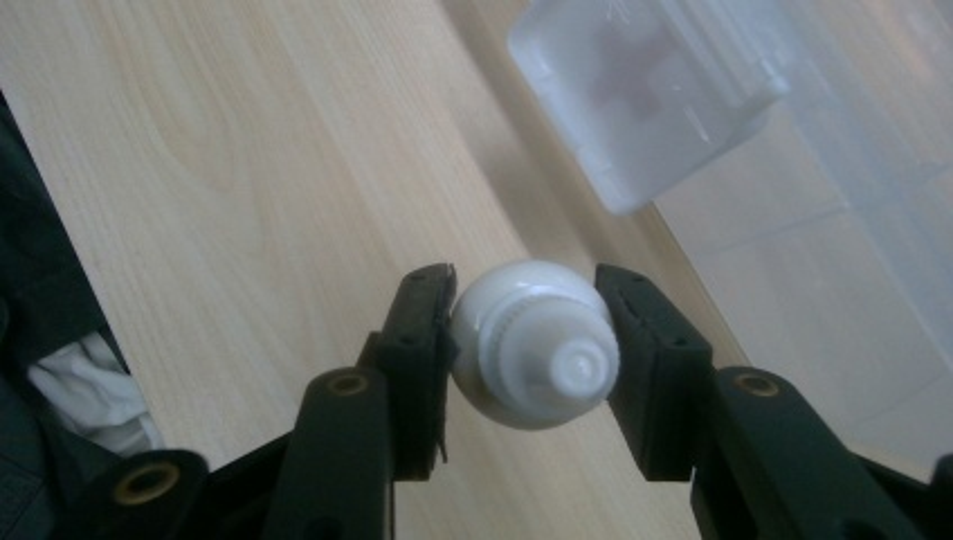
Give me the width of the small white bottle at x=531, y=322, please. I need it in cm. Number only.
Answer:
2.6
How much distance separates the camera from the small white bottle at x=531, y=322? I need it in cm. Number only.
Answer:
7.7
